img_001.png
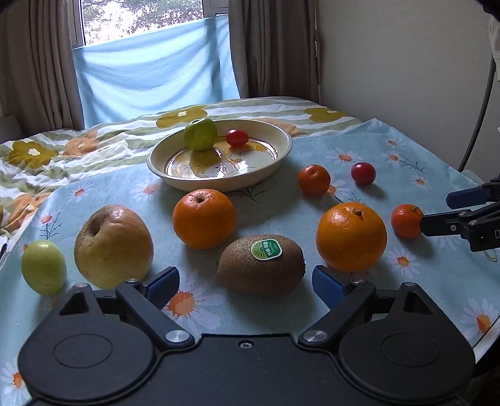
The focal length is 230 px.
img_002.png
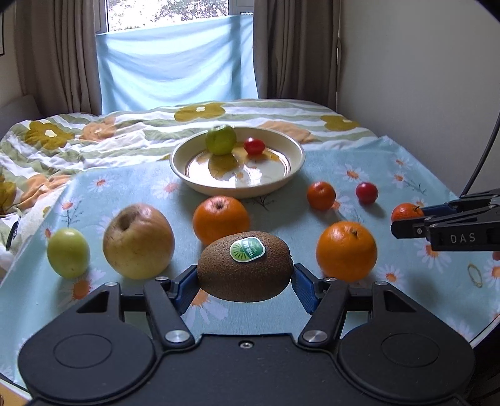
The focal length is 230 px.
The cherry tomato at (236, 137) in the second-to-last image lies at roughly 34.0 centimetres from the camera.
